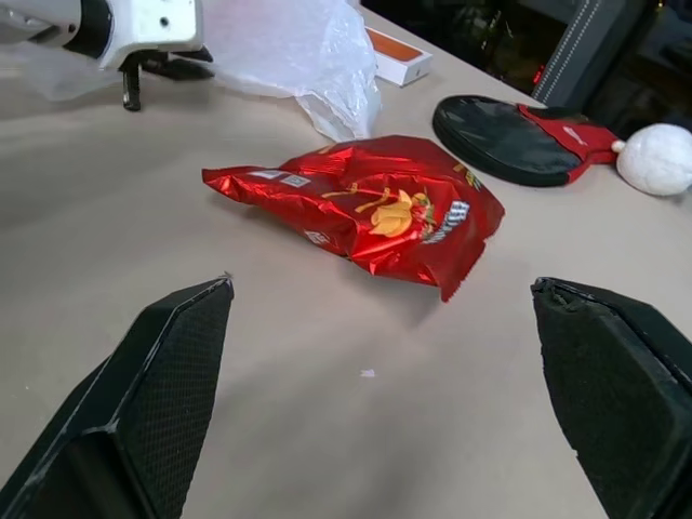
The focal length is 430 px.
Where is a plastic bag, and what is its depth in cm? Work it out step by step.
Location: (304, 49)
Opposite edges: (214, 70), (375, 70)
Span in the image = 375 − 214 = 161 px
Physical span ≈ 16.5 cm
Depth = focal length × physical span / span in the image = 430 × 16.5 / 161 = 44.1 cm
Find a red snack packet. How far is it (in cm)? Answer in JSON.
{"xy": [390, 204], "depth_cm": 27.1}
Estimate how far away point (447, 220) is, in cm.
25.6
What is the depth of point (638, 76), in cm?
79.4
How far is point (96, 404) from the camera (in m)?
0.058
